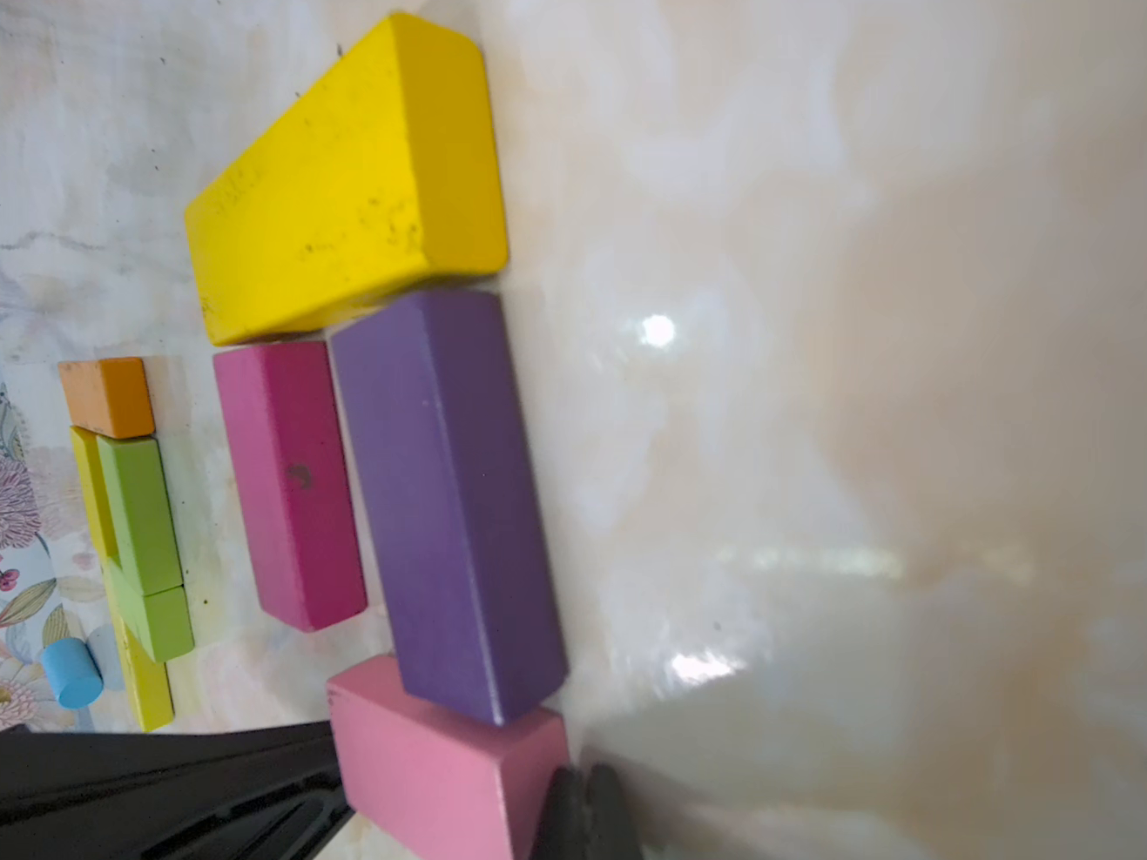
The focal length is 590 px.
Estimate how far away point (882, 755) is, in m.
0.067
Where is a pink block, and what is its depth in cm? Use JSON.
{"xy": [274, 379], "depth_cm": 12.4}
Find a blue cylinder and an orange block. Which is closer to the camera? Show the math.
Blue cylinder: at (70, 668), depth ≈ 48.0 cm
Orange block: at (105, 386), depth ≈ 22.5 cm
Compare the depths: 22.5 < 48.0
Answer: orange block
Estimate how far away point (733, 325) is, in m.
0.069
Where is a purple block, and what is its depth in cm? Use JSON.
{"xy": [425, 372], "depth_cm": 8.3}
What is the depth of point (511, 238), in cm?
9.0
